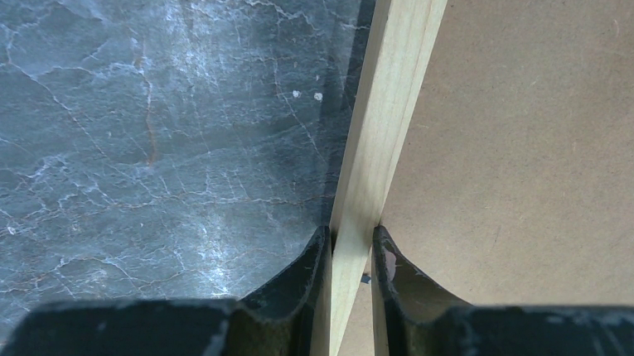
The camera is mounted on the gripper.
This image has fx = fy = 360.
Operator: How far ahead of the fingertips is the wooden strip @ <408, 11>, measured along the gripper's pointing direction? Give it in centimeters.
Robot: 1.7
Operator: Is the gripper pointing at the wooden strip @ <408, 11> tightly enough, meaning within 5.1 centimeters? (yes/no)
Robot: no
